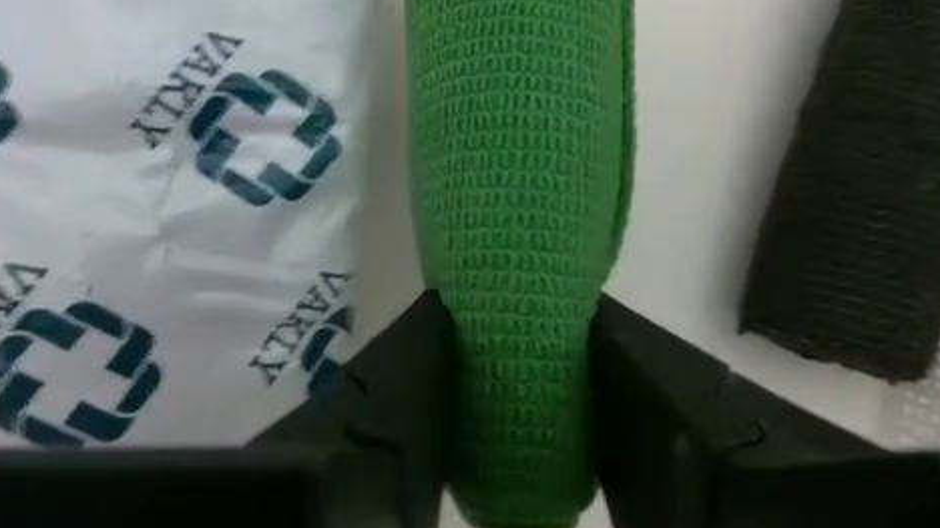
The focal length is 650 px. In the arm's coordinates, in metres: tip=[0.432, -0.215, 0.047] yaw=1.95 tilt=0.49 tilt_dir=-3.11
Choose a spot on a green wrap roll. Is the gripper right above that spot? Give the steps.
Green wrap roll: at (521, 141)
Spot straight below the gripper: (509, 315)
Offset right in the image ≈ -0.004 m
Offset up in the image ≈ 0.025 m
Image right, in the arm's axes = (cos(yaw), sin(yaw)) = (cos(1.95), sin(1.95)) = (-0.370, 0.929)
Image up, in the arm's axes = (-sin(yaw), cos(yaw)) = (-0.929, -0.370)
Move = offset right * image right + offset up * image up = -0.004 * (-0.370, 0.929) + 0.025 * (-0.929, -0.370) = (-0.022, -0.013) m
Goal = tip + move = (0.432, -0.215) + (-0.022, -0.013) = (0.410, -0.228) m
Length of the move = sqrt((-0.022)^2 + (-0.013)^2) = 0.026 m
Lined up (within 0.02 m)? 0.026 >= 0.02, so no
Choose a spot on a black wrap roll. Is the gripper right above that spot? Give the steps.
Black wrap roll: at (894, 141)
Spot straight below the gripper: (509, 315)
Offset right in the image ≈ 0.090 m
Offset up in the image ≈ 0.036 m
Image right, in the arm's axes = (cos(yaw), sin(yaw)) = (cos(1.95), sin(1.95)) = (-0.370, 0.929)
Image up, in the arm's axes = (-sin(yaw), cos(yaw)) = (-0.929, -0.370)
Move = offset right * image right + offset up * image up = 0.090 * (-0.370, 0.929) + 0.036 * (-0.929, -0.370) = (-0.067, 0.070) m
Goal = tip + move = (0.432, -0.215) + (-0.067, 0.070) = (0.365, -0.145) m
Length of the move = sqrt((-0.067)^2 + 0.070^2) = 0.097 m
Lined up (within 0.02 m)? 0.097 >= 0.02, so no
